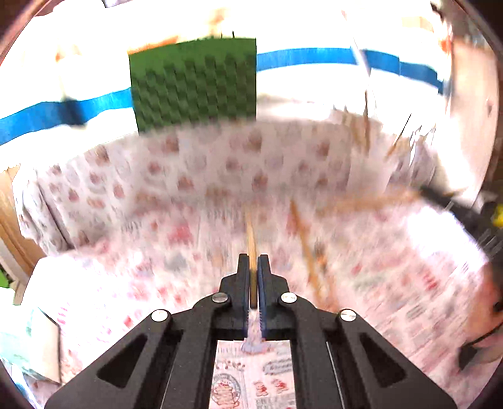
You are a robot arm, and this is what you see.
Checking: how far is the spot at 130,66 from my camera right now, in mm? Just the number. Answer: 165
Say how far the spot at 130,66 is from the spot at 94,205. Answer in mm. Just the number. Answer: 272
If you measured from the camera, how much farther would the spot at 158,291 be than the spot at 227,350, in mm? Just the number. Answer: 49
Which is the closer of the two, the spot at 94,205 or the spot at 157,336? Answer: spot at 157,336
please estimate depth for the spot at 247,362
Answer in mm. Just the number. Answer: 136
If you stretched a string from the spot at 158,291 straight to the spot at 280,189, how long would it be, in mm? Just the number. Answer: 275
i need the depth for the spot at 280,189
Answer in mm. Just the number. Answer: 367
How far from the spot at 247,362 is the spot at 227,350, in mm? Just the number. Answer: 23
